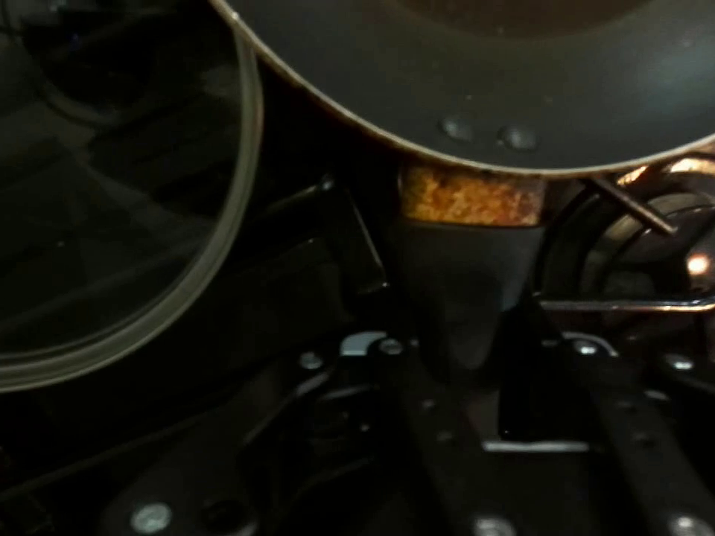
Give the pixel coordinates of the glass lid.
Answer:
(119, 246)

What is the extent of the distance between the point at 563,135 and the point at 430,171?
0.037 m

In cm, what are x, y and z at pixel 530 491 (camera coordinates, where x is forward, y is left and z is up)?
(8.6, -2.7, -3.5)

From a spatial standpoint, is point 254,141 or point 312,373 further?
point 254,141

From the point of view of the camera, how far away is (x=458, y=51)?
0.499ft

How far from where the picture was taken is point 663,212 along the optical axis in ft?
0.742

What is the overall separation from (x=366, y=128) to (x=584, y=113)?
6.1 centimetres

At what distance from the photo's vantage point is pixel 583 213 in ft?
0.780

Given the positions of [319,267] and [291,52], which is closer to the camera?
[291,52]

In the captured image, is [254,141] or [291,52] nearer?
[291,52]

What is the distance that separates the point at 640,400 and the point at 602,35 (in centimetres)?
10.6

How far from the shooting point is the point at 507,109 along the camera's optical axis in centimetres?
14.7

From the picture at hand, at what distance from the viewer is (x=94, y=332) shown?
185 millimetres

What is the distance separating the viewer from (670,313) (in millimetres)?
213

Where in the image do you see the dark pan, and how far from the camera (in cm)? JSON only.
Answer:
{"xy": [522, 74], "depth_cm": 15.2}

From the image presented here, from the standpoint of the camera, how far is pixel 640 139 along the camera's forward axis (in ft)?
0.453

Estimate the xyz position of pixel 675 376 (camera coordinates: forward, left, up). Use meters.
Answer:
(0.115, -0.067, -0.023)

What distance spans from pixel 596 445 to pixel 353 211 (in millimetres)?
136

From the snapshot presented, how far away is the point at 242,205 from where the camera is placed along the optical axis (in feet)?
0.533
